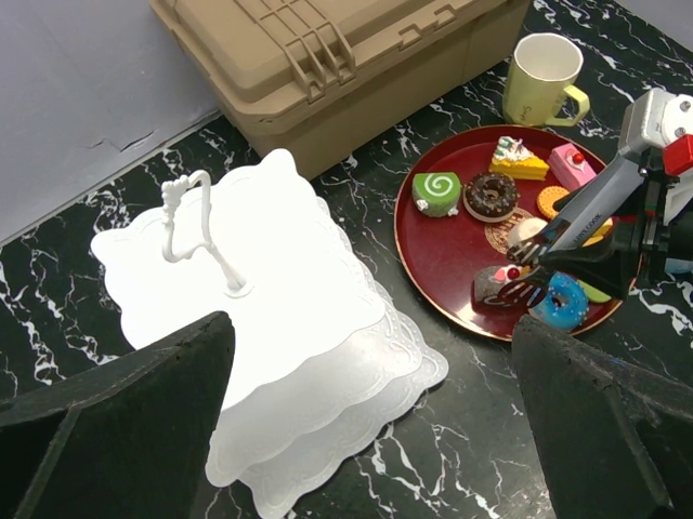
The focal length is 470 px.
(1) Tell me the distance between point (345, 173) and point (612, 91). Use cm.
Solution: 41.7 centimetres.
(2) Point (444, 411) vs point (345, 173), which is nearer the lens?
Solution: Point (444, 411).
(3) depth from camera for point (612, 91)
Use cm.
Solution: 66.6 centimetres.
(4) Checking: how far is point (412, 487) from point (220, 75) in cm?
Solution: 46.4 centimetres.
